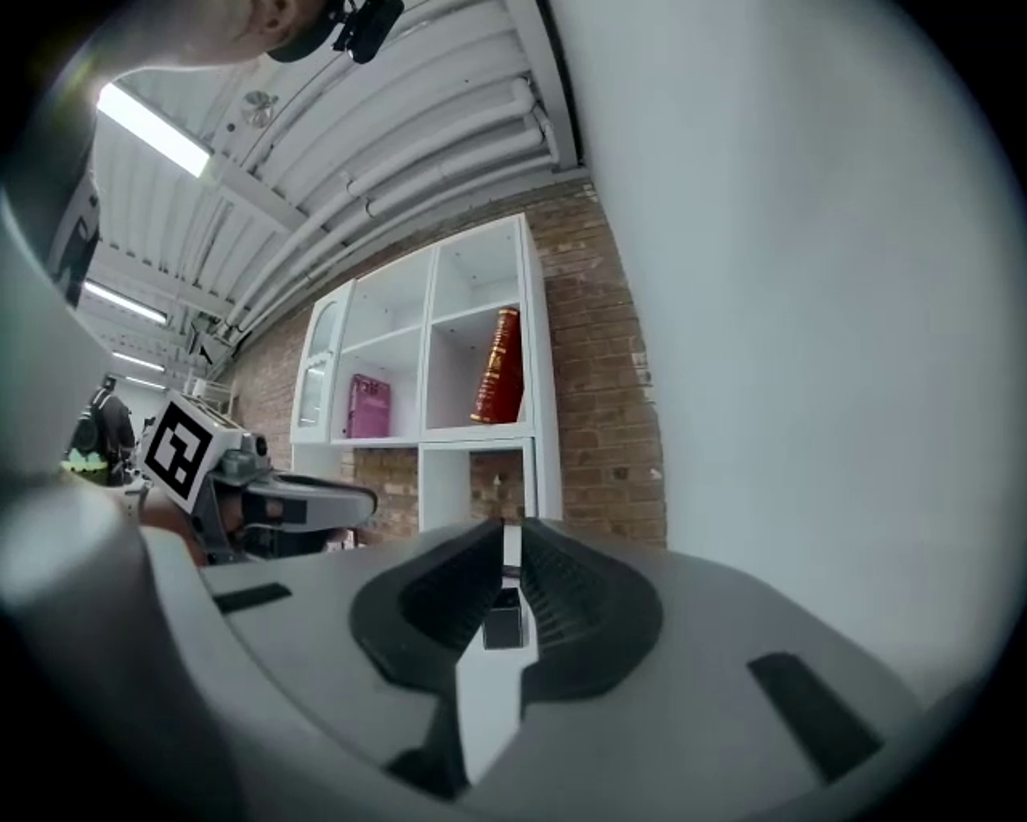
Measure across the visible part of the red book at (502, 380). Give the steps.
Physical size ≈ 25.4 cm
Edges: (492, 422), (519, 314)
Size in pixels = √((519 − 492)² + (422 − 314)²) = 111 px
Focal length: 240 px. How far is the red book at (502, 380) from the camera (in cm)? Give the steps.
Distance from the camera = focal length × physical size ÷ size in pixels = 240 × 25.4 ÷ 111 = 54.9 cm
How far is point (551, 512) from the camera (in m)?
0.492
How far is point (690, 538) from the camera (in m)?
0.438
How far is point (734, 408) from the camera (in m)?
0.284
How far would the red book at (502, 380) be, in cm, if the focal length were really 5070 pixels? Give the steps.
Distance from the camera = focal length × physical size ÷ size in pixels = 5070 × 25.4 ÷ 111 = 1160.2 cm
